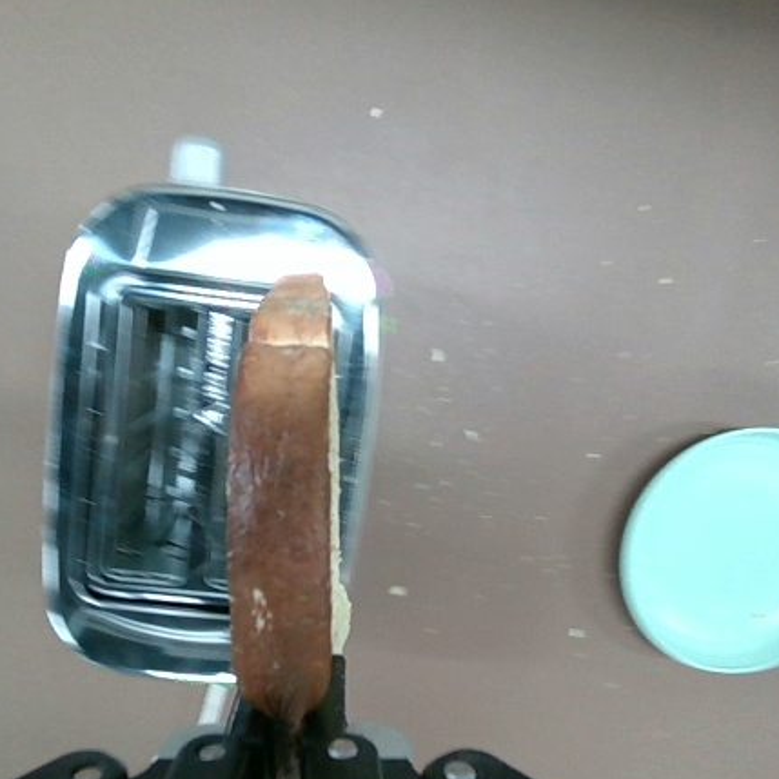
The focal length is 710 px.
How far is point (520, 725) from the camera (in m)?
0.580
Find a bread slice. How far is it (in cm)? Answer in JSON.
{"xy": [289, 601], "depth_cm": 12.1}
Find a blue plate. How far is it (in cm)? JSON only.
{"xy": [750, 540], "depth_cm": 56.0}
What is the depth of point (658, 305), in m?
0.530
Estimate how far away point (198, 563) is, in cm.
34.8
